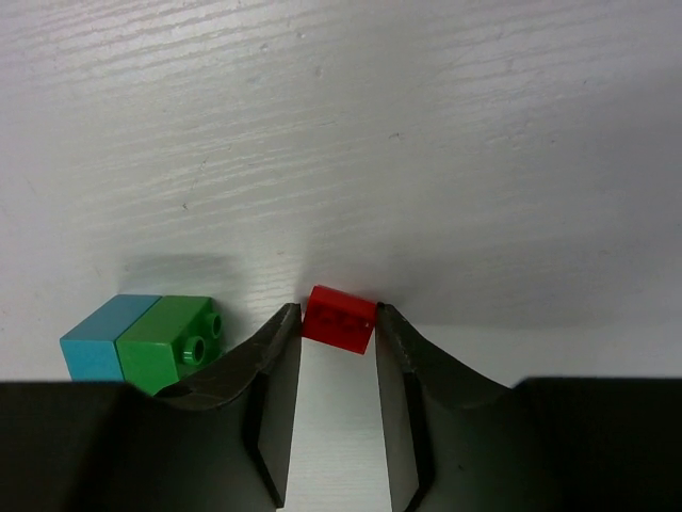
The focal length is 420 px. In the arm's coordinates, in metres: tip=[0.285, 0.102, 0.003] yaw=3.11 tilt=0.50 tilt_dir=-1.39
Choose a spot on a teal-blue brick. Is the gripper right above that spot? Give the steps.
Teal-blue brick: pixel (88, 346)
Spot straight below the gripper: (337, 313)
Offset right in the picture ≈ -0.075 m
Offset up in the picture ≈ -0.001 m
Picture right, in the arm's axes = (cos(yaw), sin(yaw)) = (cos(3.11), sin(3.11)) = (-1.000, 0.032)
Picture up, in the arm's axes = (-sin(yaw), cos(yaw)) = (-0.032, -1.000)
Move = offset right · picture right + offset up · picture up = -0.075 · (-1.000, 0.032) + (-0.001) · (-0.032, -1.000) = (0.075, -0.001) m
New position = tip + move = (0.285, 0.102) + (0.075, -0.001) = (0.360, 0.101) m
Length of the move = √(0.075² + (-0.001)²) = 0.075 m
Lined up (within 0.02 m)? 0.075 ≥ 0.02, so no
